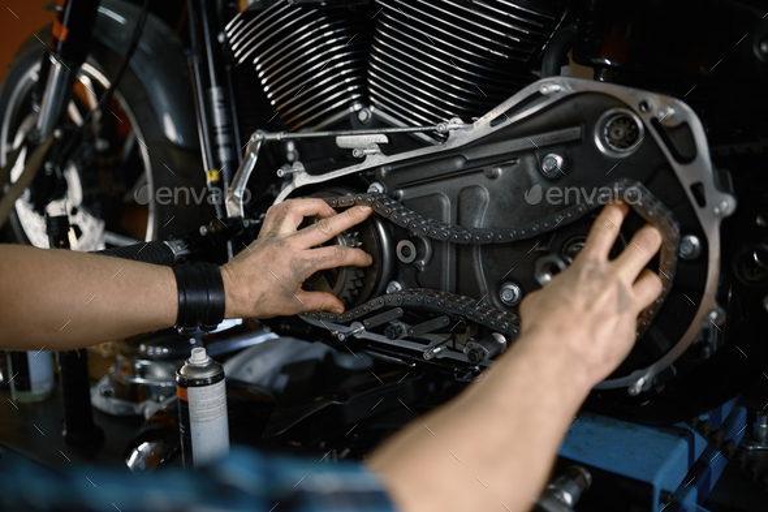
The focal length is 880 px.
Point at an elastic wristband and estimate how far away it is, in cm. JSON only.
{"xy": [199, 297], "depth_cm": 100.3}
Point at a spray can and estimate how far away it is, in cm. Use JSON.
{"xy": [202, 409], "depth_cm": 103.8}
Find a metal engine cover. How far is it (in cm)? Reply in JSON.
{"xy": [539, 198], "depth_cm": 99.7}
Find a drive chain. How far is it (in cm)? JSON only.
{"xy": [504, 236], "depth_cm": 100.0}
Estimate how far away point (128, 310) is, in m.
0.968
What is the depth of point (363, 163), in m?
1.124
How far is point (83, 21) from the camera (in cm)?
148.7
